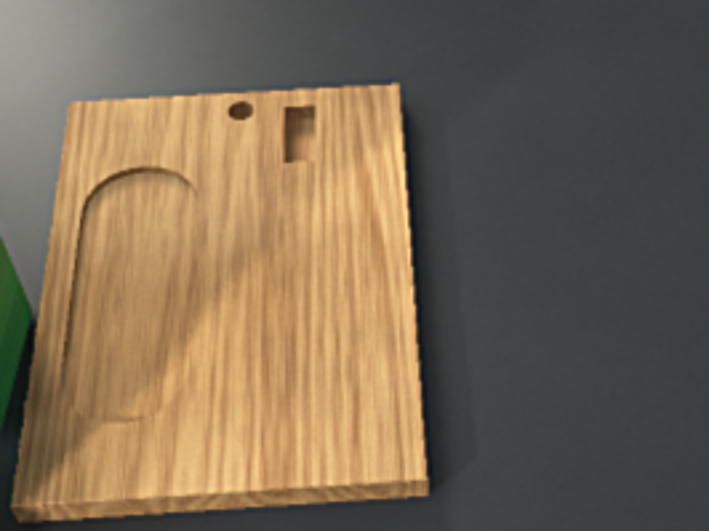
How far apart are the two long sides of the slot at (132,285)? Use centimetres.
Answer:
4 centimeters
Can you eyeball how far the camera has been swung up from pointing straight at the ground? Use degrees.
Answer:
39 deg
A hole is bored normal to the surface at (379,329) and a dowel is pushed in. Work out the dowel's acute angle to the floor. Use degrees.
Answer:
90 deg
